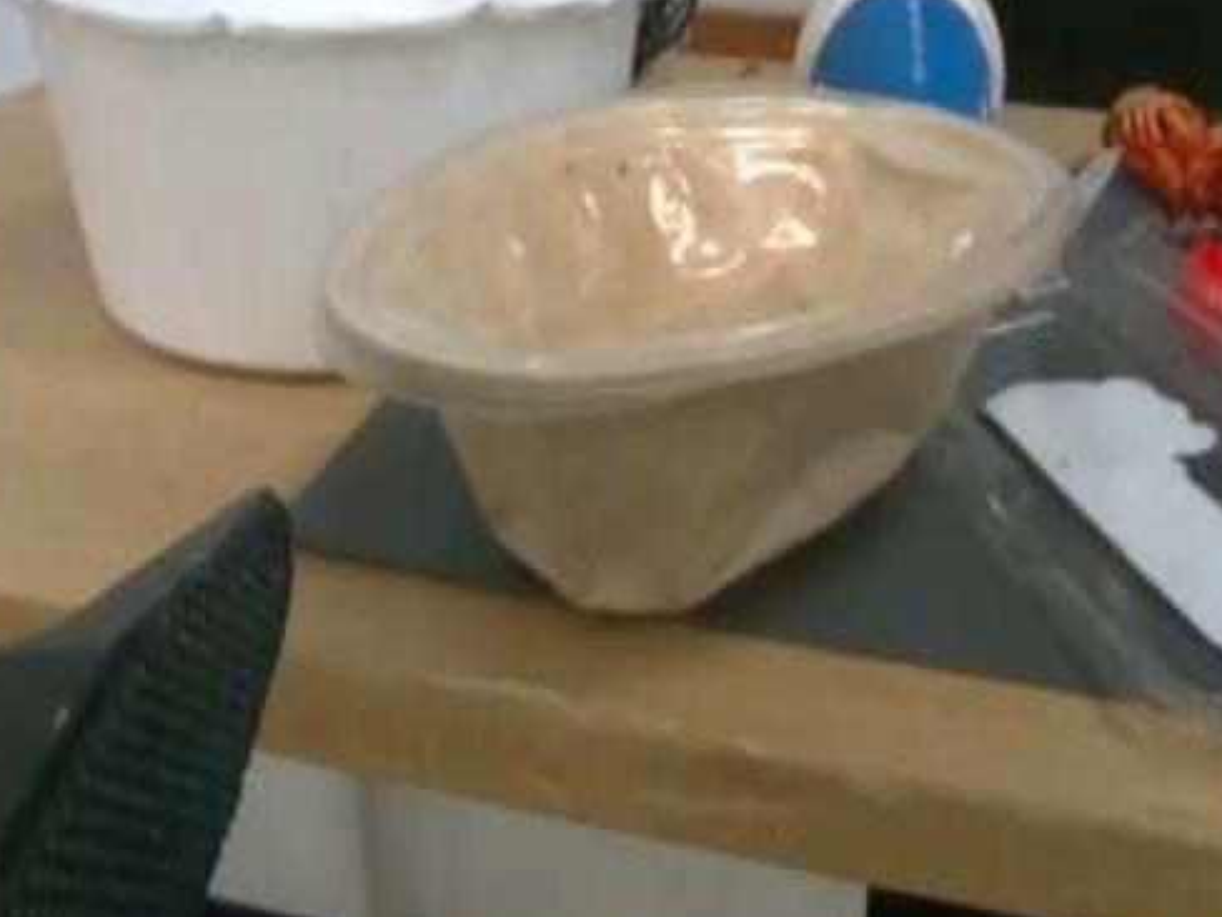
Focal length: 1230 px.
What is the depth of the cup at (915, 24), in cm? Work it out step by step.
True span ≈ 7.9 cm
Opposite edges: (812, 5), (1001, 41)
Span in the image = √((1001 - 812)² + (41 - 5)²) = 192 px
Distance from the camera = focal length × true span / span in the image = 1230 × 7.9 / 192 = 50.6 cm
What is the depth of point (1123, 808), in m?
0.240
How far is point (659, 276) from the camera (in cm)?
35.2
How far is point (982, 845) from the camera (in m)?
0.243
